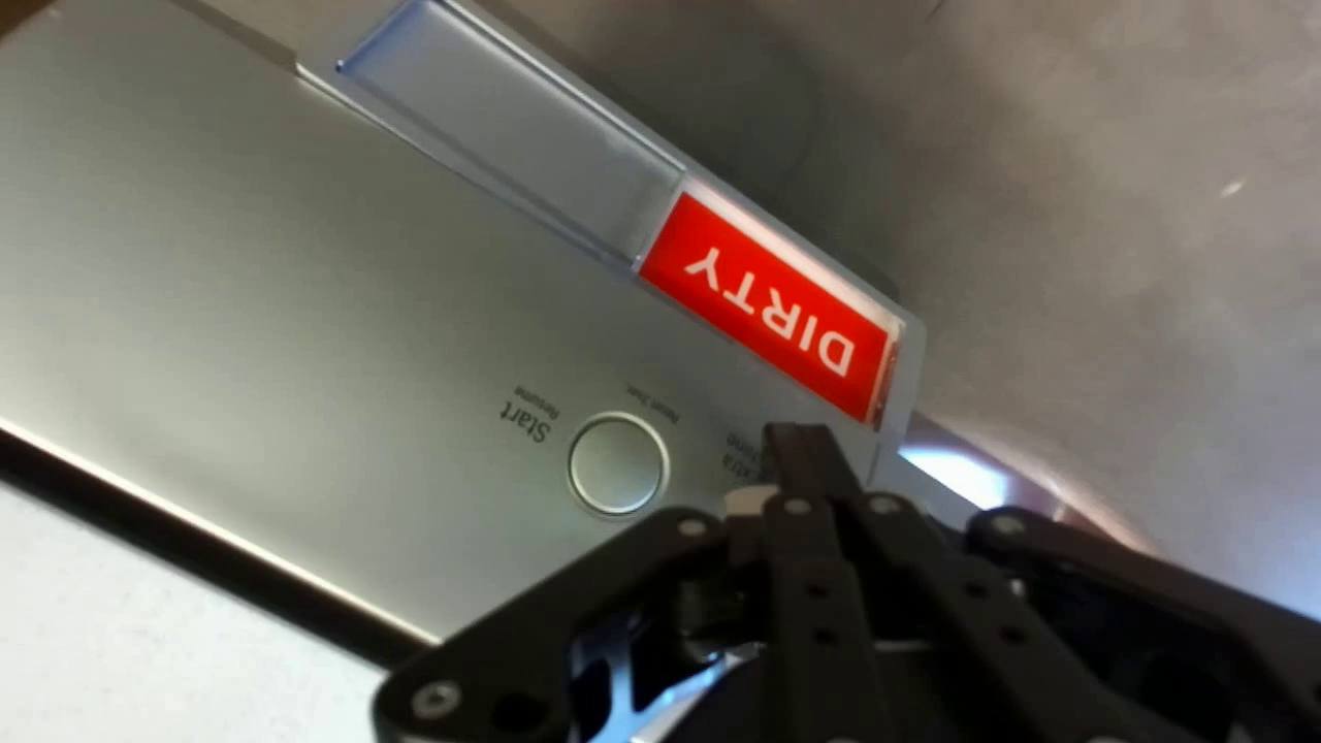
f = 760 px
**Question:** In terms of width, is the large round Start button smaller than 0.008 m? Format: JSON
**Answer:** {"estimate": false}

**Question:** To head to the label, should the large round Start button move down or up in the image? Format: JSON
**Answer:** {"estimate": "up"}

